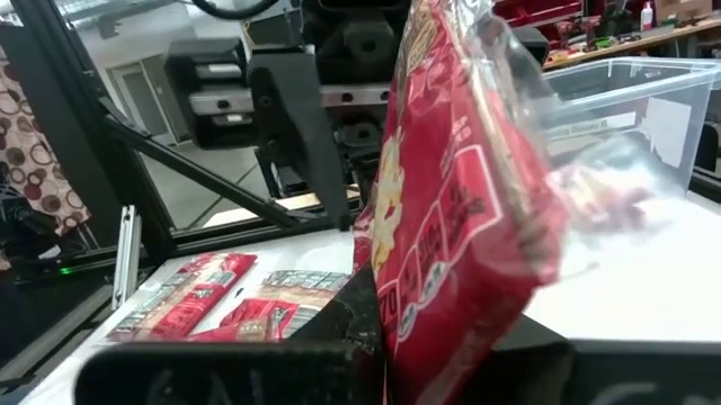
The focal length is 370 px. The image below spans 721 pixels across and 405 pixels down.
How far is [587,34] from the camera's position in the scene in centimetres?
257.5

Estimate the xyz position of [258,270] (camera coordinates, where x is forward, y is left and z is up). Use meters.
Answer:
(0.467, 0.133, -0.086)

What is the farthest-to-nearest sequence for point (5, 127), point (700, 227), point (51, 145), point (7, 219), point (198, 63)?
point (51, 145) > point (5, 127) > point (7, 219) > point (700, 227) > point (198, 63)

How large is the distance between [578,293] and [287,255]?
13.15 inches

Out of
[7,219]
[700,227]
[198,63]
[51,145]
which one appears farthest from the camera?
[51,145]

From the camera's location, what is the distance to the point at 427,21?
8.4cm

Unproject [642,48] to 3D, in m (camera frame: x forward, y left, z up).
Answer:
(2.372, -1.846, 1.019)

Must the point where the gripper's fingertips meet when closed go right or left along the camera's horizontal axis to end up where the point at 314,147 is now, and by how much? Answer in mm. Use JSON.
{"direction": "left", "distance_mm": 28}

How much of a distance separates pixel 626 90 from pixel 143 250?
62.5 cm

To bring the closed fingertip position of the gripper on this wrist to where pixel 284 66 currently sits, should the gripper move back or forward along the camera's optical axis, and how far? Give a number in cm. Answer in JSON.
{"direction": "forward", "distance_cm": 4.0}

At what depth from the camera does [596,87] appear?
43.6 cm

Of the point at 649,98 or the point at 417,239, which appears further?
the point at 649,98

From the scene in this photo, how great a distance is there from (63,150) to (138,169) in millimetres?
2056

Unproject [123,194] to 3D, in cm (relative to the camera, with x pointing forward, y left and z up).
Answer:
(51.9, 34.3, 1.3)

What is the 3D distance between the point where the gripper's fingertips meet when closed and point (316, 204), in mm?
523

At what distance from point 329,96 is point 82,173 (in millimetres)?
2482

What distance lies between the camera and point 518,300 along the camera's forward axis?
4.6 cm

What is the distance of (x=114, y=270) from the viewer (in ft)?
1.904

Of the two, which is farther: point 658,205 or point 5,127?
point 5,127

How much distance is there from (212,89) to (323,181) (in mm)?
90

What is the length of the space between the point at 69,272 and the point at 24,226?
0.315 ft

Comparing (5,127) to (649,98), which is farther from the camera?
(5,127)

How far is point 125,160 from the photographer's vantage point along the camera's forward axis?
0.504m

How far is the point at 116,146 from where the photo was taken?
1.620 ft

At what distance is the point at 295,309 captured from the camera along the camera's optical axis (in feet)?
1.143

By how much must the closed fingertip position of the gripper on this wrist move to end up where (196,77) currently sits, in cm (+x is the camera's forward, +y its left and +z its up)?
(6.2, 8.9, 7.8)

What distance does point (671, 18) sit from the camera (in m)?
2.533
